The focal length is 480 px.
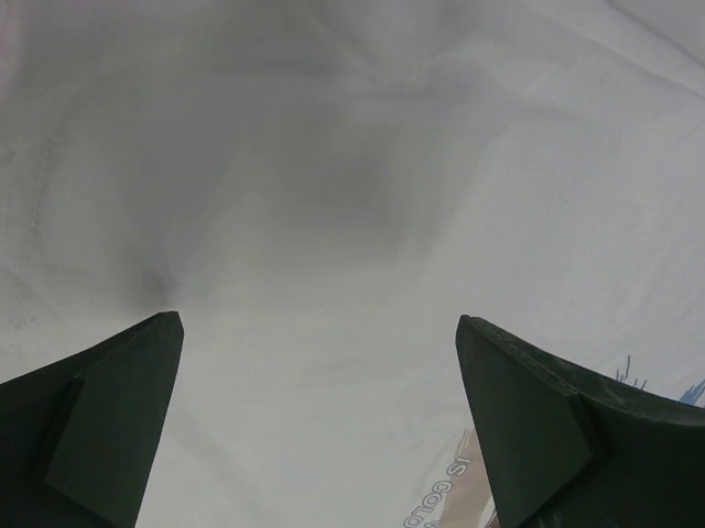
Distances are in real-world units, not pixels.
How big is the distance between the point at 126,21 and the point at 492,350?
119 millimetres

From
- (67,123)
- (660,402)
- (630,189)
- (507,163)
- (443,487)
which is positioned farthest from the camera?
(443,487)

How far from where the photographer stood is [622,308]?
23.3cm

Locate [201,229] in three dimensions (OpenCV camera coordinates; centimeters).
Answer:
(-4.7, -1.1, 14.4)

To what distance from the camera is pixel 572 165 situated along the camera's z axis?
175mm

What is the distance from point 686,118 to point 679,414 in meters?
0.147

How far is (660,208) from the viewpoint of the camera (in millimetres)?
201

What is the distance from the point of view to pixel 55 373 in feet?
0.299

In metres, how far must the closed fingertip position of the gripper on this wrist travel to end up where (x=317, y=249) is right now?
0.027

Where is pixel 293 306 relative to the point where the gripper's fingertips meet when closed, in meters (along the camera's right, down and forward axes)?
(-0.010, -0.003, 0.023)

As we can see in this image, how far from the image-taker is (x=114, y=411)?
3.95 inches

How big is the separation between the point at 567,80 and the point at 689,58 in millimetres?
46

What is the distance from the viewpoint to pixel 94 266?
141 mm

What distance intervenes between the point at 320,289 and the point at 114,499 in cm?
9.2

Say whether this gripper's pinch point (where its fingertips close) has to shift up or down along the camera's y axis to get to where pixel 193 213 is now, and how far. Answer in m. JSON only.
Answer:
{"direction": "up", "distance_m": 0.034}

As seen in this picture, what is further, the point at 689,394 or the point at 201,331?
the point at 689,394

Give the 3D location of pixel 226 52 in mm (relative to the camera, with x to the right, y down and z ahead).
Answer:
(-32, -54, 120)

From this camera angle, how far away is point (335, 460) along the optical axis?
0.234 metres

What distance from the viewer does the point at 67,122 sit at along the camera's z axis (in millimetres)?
117

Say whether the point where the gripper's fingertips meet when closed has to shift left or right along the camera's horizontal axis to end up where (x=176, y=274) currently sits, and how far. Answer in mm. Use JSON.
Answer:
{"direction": "left", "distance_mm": 45}

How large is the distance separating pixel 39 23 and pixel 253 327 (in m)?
0.110

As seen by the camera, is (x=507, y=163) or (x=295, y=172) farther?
(x=507, y=163)

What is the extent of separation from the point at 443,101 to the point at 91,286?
0.403 feet

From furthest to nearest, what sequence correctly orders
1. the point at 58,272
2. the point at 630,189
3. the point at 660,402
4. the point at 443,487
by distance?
the point at 443,487 → the point at 630,189 → the point at 58,272 → the point at 660,402

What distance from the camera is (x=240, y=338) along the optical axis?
173 mm

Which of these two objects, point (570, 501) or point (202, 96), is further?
point (202, 96)

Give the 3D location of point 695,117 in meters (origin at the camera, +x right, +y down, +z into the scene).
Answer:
(0.125, -0.054, 0.180)
